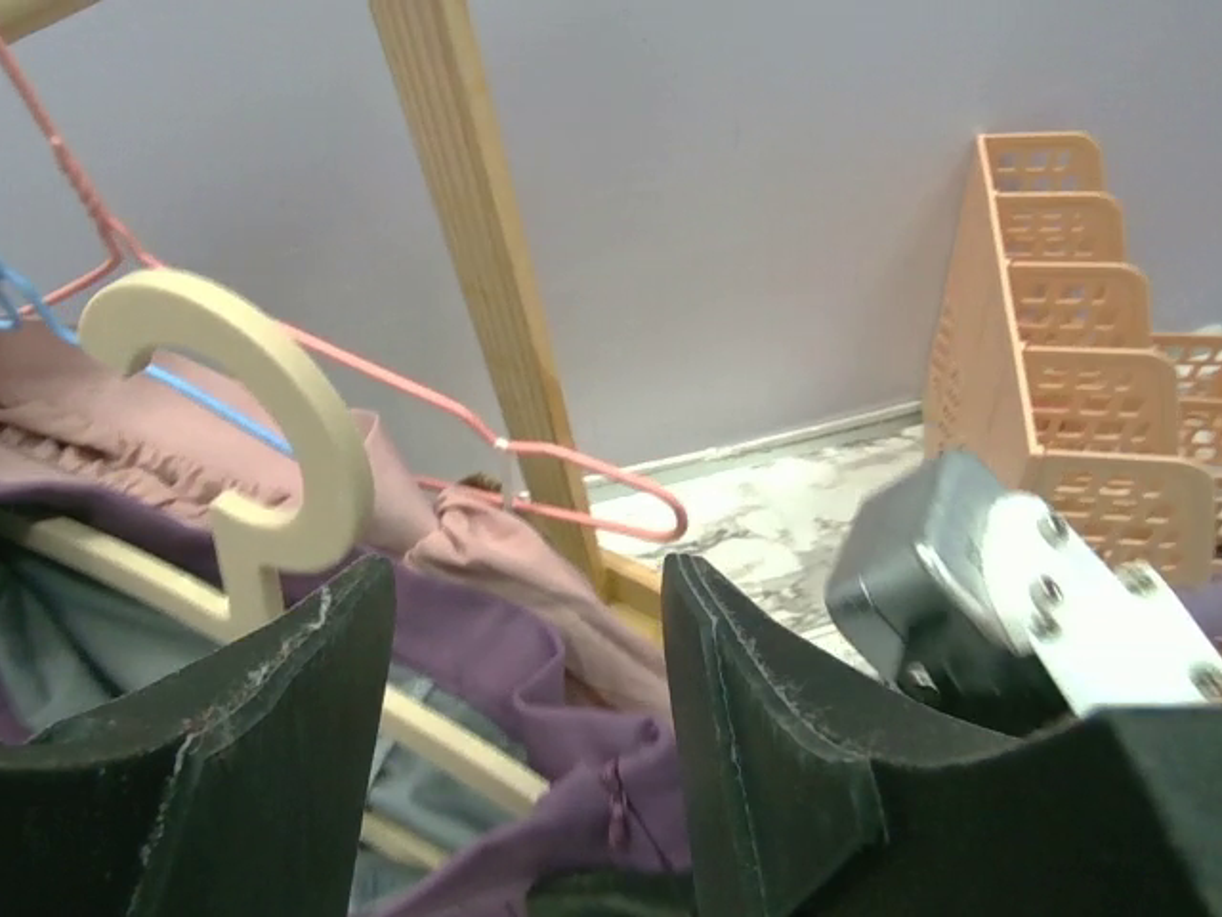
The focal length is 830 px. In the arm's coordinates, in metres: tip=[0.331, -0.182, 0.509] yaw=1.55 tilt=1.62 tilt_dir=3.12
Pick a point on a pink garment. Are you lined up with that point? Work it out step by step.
Pink garment: pixel (6, 405)
Spot straight below the gripper: (589, 782)
Error right in the image ≈ -0.253 m
Error up in the image ≈ 0.177 m
Image right, in the arm's axes = (cos(yaw), sin(yaw)) = (cos(1.55), sin(1.55)) = (0.021, 1.000)
Image up, in the arm's axes = (-sin(yaw), cos(yaw)) = (-1.000, 0.021)
Move = error right · image right + error up · image up = -0.253 · (0.021, 1.000) + 0.177 · (-1.000, 0.021) = (-0.182, -0.249) m
New position = tip + move = (0.331, -0.182) + (-0.182, -0.249) = (0.149, -0.431) m
Length of the move = √((-0.182)² + (-0.249)²) = 0.308 m
Lined up (within 0.02 m)? 0.308 ≥ 0.02, so no
